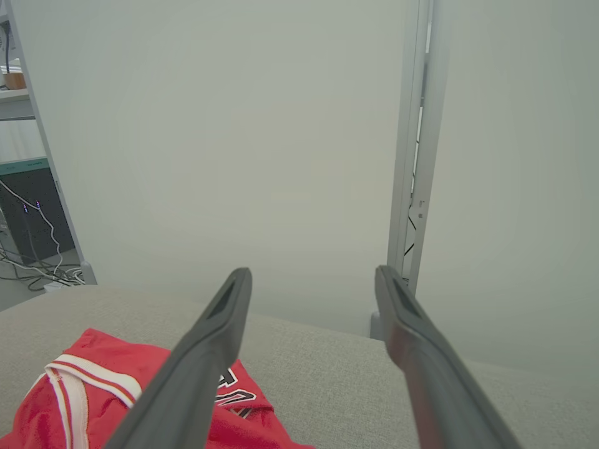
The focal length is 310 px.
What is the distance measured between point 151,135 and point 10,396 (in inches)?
24.36

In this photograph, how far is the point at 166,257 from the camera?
90.3 cm

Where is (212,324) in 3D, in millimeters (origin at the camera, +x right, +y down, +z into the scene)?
(-23, 26, 80)

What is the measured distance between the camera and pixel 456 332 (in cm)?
65.3

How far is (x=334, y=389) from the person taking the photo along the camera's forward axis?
1.072 feet

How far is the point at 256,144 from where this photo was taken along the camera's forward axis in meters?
0.693

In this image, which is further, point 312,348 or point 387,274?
point 312,348

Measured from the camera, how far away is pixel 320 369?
0.359m

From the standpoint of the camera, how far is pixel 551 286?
551 mm

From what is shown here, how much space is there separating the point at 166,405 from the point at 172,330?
0.436 m

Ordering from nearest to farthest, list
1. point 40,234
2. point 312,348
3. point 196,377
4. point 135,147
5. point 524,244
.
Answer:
1. point 196,377
2. point 312,348
3. point 524,244
4. point 135,147
5. point 40,234

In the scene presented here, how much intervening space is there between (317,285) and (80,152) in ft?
2.503

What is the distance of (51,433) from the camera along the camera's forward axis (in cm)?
24.3

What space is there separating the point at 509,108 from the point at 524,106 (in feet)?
0.071

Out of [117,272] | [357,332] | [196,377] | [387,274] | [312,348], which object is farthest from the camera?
[117,272]

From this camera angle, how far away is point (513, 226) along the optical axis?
1.810ft

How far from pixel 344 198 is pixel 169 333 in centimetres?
41.2

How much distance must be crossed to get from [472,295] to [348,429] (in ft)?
1.520

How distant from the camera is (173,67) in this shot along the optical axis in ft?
2.327

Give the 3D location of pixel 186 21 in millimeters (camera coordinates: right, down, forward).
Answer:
(-232, -415, 665)

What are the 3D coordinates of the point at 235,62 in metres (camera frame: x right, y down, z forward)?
(-0.130, -0.328, 0.655)

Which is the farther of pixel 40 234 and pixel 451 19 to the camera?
pixel 40 234

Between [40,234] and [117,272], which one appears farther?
[40,234]
